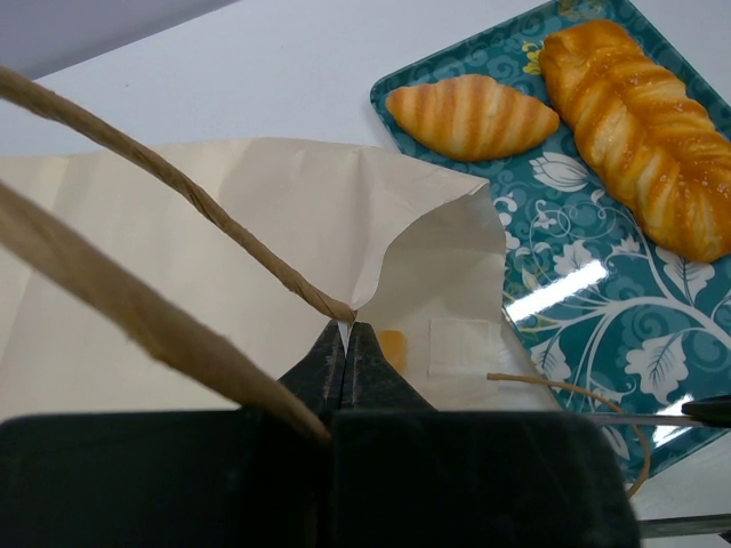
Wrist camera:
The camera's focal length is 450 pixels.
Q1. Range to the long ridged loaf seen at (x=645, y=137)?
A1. Around 0.349 metres.

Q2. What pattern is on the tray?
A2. White flowers, leaves and swirling vines

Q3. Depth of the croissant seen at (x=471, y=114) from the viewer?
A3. Estimated at 0.350 metres.

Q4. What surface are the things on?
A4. They are on a plain white surface.

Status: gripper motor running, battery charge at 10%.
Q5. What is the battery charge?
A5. The battery charge is 10%.

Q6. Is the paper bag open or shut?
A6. Open

